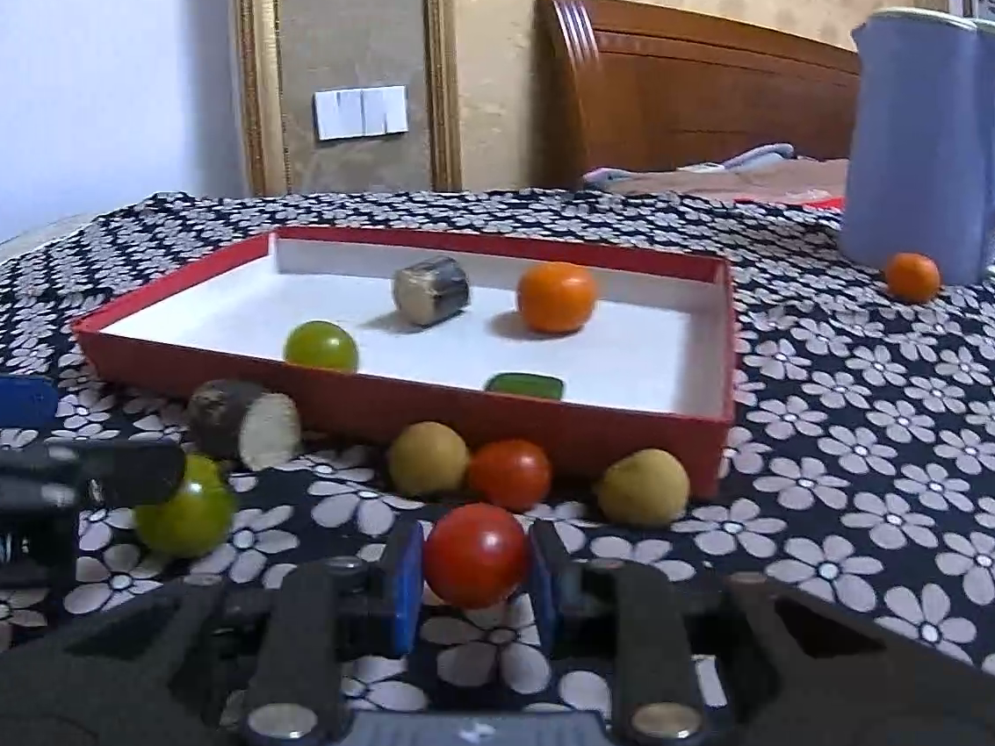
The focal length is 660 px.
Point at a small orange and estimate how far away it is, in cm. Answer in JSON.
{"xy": [554, 291], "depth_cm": 33.8}
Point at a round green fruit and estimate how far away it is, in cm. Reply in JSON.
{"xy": [188, 525], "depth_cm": 18.3}
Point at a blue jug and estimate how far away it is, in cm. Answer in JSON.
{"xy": [925, 161], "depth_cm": 42.5}
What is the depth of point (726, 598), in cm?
8.4
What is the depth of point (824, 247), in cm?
52.8
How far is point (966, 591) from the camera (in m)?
0.151
